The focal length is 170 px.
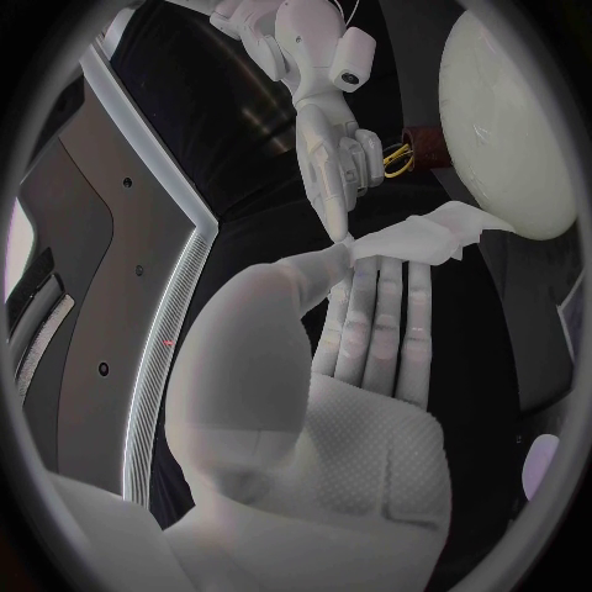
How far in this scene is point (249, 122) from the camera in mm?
864

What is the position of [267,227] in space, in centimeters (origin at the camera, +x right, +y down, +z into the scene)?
(-21.5, -38.4, 111.0)

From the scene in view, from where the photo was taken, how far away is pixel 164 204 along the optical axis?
1.03 meters

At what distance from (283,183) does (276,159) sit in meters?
0.15

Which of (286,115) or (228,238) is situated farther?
(228,238)

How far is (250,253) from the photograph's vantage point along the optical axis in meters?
1.08

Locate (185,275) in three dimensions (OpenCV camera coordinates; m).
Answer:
(-0.956, -0.146, 1.237)

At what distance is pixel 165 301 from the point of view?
1077mm

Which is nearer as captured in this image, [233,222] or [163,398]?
[163,398]

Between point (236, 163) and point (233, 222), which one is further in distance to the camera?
point (233, 222)

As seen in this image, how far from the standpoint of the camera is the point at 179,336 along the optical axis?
1.16 meters

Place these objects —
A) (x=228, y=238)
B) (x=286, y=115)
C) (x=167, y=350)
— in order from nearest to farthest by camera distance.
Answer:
(x=286, y=115) < (x=167, y=350) < (x=228, y=238)

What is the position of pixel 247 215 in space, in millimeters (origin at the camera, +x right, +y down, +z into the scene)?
(-433, -557, 1327)

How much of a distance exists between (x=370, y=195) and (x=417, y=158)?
0.58m

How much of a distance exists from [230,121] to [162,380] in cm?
159.5

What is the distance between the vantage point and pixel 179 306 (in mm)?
1180

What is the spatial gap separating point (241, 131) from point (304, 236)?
0.78 meters

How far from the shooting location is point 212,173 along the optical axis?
3.800 feet

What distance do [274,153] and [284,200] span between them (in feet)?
0.94

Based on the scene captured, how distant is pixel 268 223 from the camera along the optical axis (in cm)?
111.8

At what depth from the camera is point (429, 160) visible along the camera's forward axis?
0.24 meters

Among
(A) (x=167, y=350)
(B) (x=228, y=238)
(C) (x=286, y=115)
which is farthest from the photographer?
(B) (x=228, y=238)

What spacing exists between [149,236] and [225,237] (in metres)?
0.65
